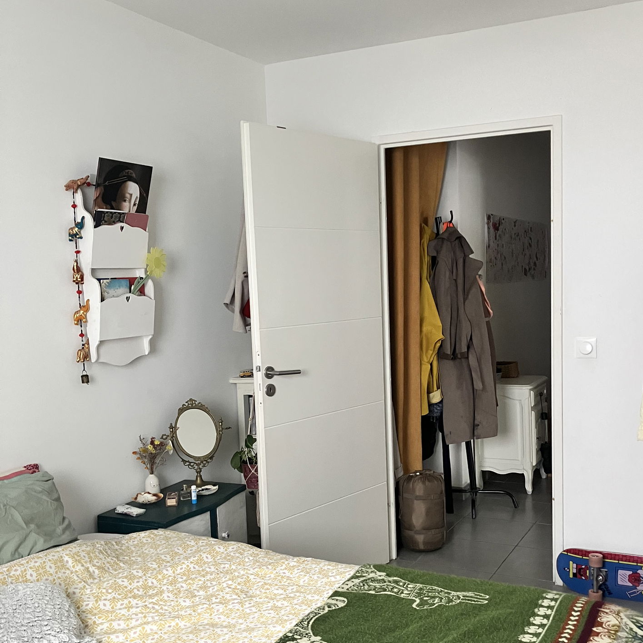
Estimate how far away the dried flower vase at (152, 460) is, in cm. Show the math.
Edges: (164, 434), (146, 493)
True size ≈ 24.8 cm
Apparent size = √((164 − 146)² + (493 − 434)²) = 62 px
Focal length ≈ 780 px
Depth = focal length × true size / apparent size = 780 × 24.8 / 62 = 312.0 cm
